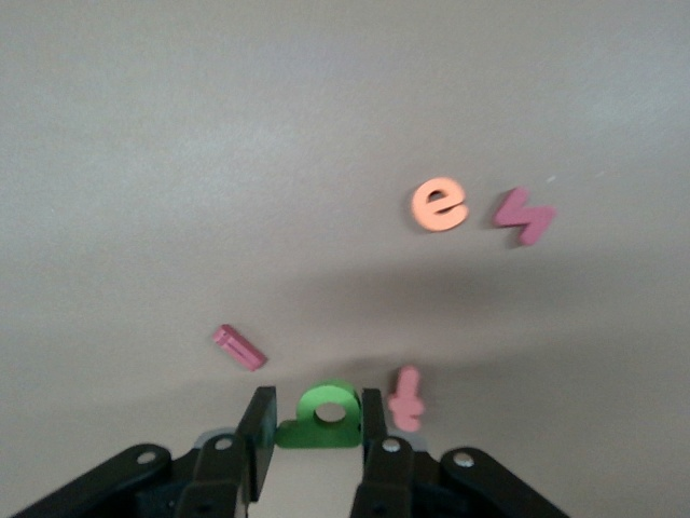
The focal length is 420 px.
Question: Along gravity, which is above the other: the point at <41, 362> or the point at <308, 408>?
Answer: The one that's higher is the point at <308, 408>.

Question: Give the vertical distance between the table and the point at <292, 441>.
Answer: The point at <292, 441> is 6.8 cm above the table.

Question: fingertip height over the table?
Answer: The fingertips are 5.8 cm off the table.

